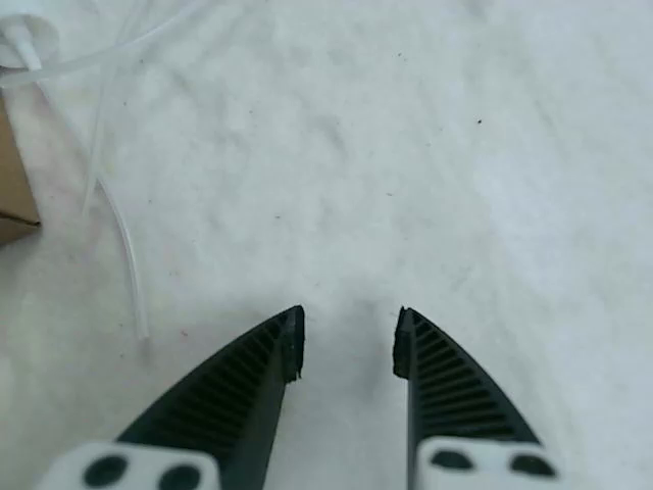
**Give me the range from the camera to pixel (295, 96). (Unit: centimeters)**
20.1

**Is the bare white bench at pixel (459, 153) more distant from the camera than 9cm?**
Yes.

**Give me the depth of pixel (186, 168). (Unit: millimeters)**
193

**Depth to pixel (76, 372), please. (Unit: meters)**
0.178

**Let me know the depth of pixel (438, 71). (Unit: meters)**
0.206

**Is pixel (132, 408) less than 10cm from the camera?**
No.

